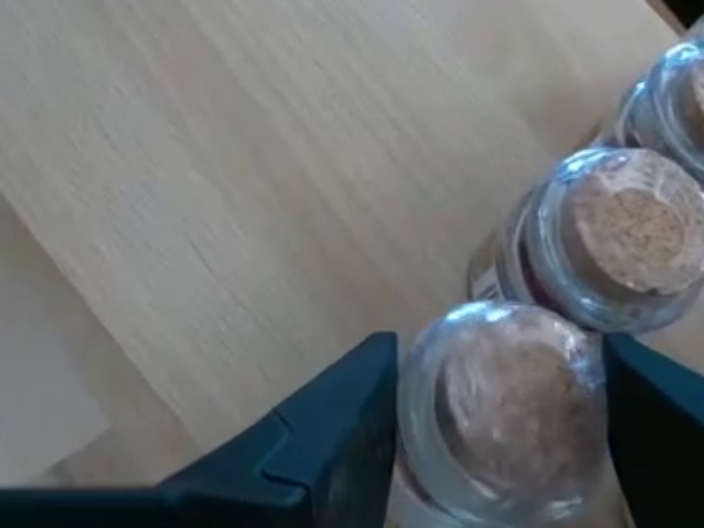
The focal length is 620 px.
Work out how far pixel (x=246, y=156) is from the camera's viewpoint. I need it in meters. 0.17 m
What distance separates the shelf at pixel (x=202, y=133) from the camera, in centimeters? 17 cm
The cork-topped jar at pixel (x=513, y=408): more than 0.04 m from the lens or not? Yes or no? yes
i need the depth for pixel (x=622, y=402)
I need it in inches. 3 in
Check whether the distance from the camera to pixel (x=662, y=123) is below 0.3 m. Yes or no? yes
